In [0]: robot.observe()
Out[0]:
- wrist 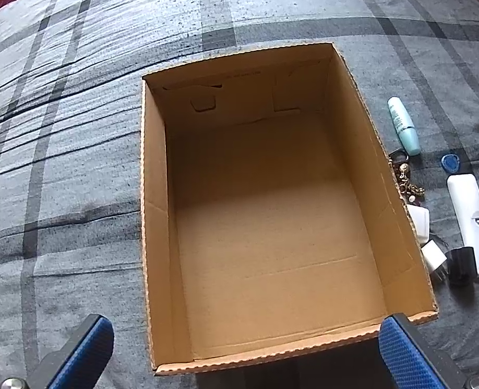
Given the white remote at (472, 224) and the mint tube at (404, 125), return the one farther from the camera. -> The mint tube.
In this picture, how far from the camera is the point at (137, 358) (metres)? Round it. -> 0.30 m.
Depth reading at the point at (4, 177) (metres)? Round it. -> 0.44 m.
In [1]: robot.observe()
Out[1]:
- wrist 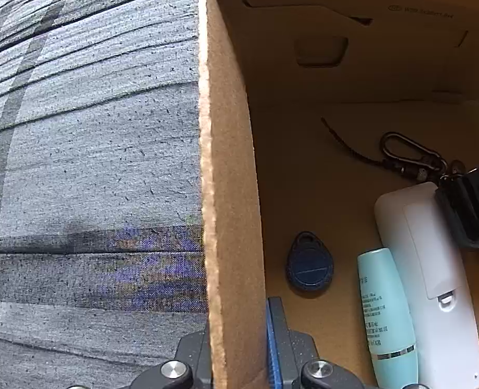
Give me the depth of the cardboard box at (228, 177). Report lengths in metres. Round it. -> 0.09 m.
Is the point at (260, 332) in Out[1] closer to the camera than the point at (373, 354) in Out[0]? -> Yes.
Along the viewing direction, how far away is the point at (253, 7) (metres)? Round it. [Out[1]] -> 0.13 m.
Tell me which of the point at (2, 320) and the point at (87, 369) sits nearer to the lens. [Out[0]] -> The point at (87, 369).
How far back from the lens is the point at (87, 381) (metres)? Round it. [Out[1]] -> 0.17 m.
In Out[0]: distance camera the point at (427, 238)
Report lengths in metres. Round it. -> 0.32 m.
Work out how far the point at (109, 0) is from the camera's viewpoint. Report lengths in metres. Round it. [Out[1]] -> 0.29 m.
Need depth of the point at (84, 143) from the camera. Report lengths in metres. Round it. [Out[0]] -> 0.45 m.
